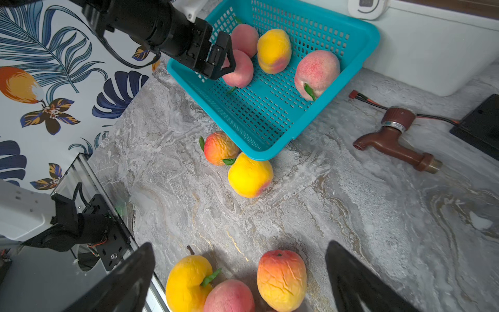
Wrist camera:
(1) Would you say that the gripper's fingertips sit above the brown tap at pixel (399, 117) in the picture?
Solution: no
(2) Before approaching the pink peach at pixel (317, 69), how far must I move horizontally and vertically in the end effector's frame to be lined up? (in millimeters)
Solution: 126 to the right and 73 up
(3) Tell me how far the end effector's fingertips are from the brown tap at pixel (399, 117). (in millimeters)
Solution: 317
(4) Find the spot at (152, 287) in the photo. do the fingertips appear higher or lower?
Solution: higher
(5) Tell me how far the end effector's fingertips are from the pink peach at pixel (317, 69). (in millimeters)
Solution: 299
